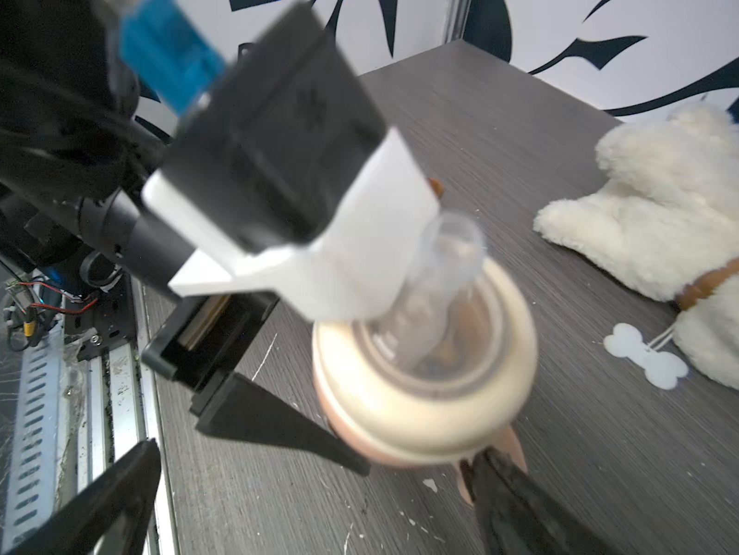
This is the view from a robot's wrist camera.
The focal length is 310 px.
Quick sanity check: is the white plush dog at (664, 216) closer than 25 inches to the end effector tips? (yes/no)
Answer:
yes
